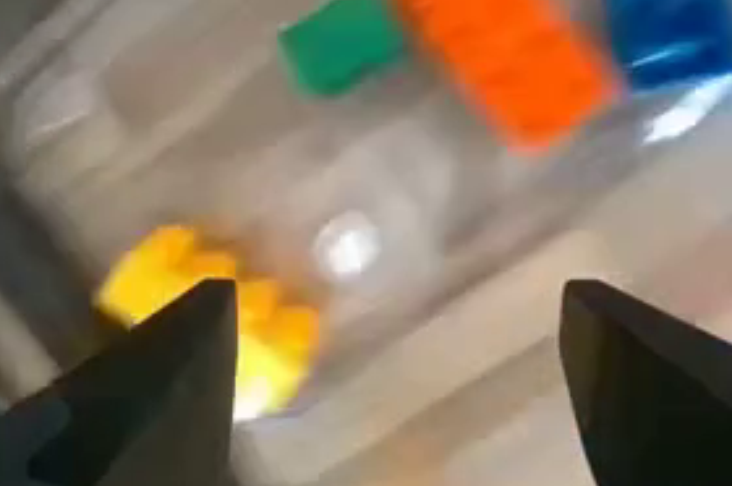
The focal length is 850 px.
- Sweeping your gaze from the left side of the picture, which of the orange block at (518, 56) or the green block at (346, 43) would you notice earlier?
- The green block
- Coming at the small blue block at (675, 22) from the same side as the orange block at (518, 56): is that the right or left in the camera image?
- Left
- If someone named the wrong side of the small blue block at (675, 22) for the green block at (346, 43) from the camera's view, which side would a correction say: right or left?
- Left
